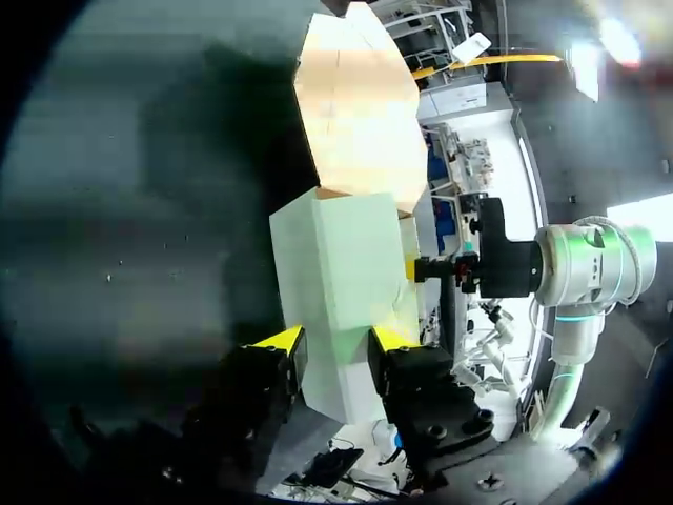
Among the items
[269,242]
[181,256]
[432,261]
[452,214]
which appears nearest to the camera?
[181,256]

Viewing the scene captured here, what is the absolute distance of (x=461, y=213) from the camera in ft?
12.260

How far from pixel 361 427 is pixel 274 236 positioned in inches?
87.87

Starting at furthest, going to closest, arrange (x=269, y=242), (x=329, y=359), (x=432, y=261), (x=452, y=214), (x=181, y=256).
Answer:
1. (x=452, y=214)
2. (x=432, y=261)
3. (x=269, y=242)
4. (x=329, y=359)
5. (x=181, y=256)

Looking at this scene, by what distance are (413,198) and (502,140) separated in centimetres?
531.0

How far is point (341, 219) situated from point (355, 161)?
50mm

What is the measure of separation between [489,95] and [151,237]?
217.08 inches

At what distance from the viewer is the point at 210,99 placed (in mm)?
96

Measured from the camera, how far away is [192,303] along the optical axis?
0.282 feet

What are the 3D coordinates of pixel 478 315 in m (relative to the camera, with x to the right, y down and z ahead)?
(2.650, 1.284, 3.443)

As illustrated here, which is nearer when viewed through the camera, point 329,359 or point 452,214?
point 329,359

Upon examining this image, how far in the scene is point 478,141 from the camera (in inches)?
149.20

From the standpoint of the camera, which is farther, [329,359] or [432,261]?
[432,261]

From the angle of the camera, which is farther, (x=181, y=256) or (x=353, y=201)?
(x=353, y=201)

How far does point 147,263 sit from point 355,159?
0.431 ft

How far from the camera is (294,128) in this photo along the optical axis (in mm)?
159

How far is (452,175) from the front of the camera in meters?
3.771

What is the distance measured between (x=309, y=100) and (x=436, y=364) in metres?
0.126

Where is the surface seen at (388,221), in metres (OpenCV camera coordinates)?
(0.028, -0.014, 0.120)

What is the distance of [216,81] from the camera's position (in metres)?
0.097

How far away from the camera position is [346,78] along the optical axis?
0.108 meters

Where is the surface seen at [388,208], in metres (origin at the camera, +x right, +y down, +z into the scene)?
(0.028, -0.021, 0.120)

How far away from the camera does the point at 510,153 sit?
343.3cm
